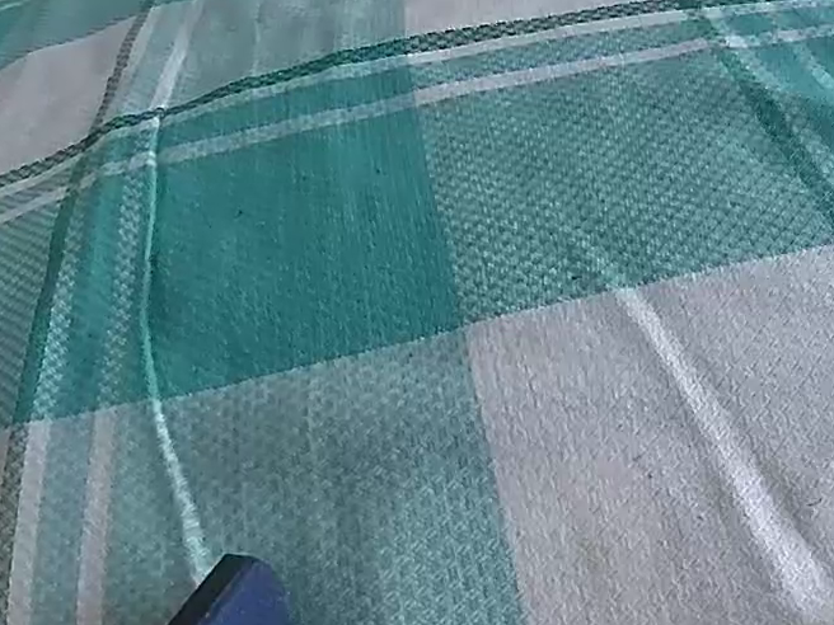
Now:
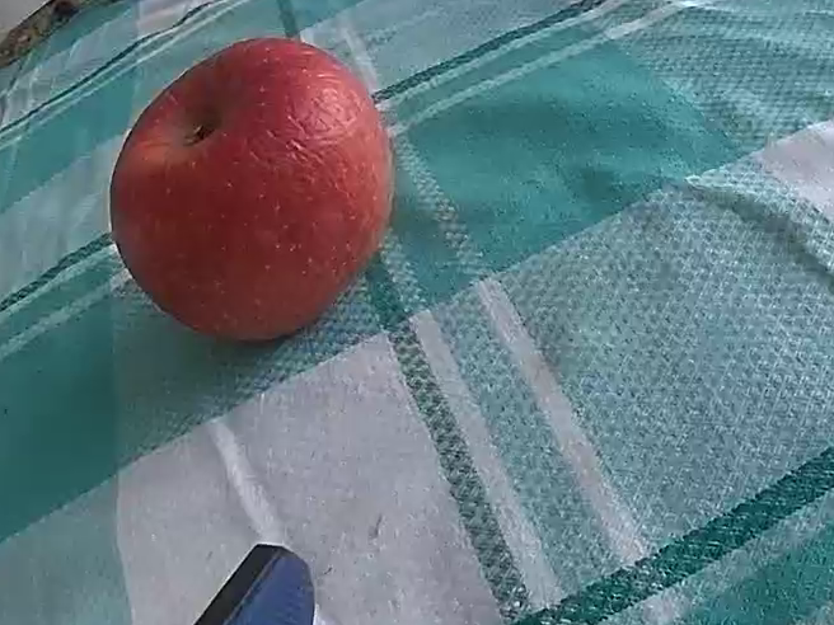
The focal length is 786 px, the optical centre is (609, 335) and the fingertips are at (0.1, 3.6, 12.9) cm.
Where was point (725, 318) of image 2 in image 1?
out of view
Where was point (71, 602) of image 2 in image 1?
[388, 486]
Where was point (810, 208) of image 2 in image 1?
out of view
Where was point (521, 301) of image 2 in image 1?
out of view
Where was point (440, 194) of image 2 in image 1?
out of view
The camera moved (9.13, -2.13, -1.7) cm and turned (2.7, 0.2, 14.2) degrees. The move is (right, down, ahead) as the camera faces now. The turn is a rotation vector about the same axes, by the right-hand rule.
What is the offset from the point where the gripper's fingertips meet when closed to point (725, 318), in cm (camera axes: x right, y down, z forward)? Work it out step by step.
Same point in image 1: out of view, so can't triangulate
Estimated depth ~ 15.6 cm
Right of the camera = (x - centre x) * depth / focal length = (725 - 609) * 15.6 / 786 = 2.3 cm
Down from the camera = (y - centre y) * depth / focal length = (318 - 335) * 15.6 / 786 = -0.3 cm
From the fingertips = (right, down, depth) - fingertips = (2.3, -0.3, 15.6) - (0.1, 3.6, 12.9) = (2.2, -3.9, 2.7) cm
Between the fingers? no
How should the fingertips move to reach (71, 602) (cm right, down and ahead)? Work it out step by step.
Same point in image 1: (388, 486)
Lens distortion: too large to triangulate
Estimated depth ~ 13.8 cm
Right of the camera ~ -12.0 cm
Down from the camera ~ 6.0 cm
From the fingertips = (right, down, depth) - fingertips = (-12.0, 6.0, 13.8) - (0.1, 3.6, 12.9) = (-12.1, 2.4, 0.9) cm
Between the fingers? no
